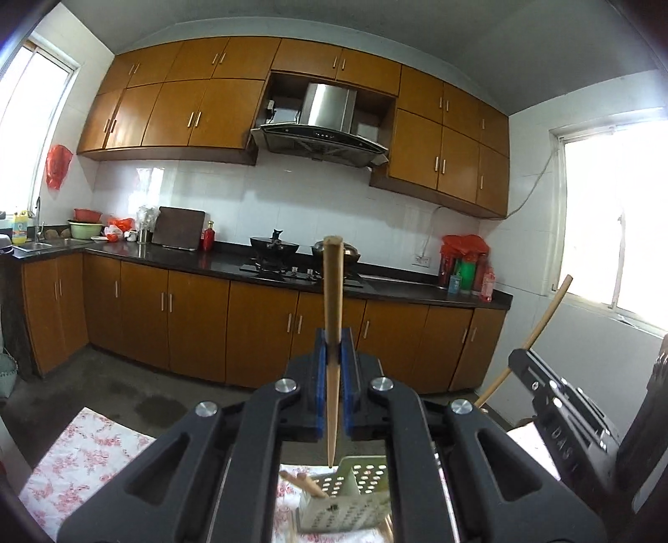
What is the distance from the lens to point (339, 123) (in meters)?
1.421

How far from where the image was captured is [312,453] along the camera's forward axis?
3.256ft

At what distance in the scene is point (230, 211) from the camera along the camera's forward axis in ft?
5.542

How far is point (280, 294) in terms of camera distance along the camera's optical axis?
1282mm

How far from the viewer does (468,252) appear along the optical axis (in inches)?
69.52

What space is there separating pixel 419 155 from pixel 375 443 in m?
1.718

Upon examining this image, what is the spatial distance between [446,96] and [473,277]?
4.635 feet

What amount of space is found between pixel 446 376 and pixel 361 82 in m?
2.061

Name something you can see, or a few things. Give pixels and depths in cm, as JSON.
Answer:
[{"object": "black wok", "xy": [274, 244], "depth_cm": 135.5}]

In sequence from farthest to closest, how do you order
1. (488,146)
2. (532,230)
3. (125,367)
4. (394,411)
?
(488,146), (532,230), (125,367), (394,411)

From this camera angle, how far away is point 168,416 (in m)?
0.960

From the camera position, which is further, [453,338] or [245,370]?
[453,338]

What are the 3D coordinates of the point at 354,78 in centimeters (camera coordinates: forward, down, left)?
(132.7, -126.9, -14.2)

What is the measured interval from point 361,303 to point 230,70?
5.591ft

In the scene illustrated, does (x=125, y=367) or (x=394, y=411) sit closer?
(x=394, y=411)

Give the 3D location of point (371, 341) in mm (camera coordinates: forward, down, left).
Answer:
(1407, 392, -222)

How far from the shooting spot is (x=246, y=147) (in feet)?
4.346

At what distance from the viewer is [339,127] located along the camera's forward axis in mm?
1427
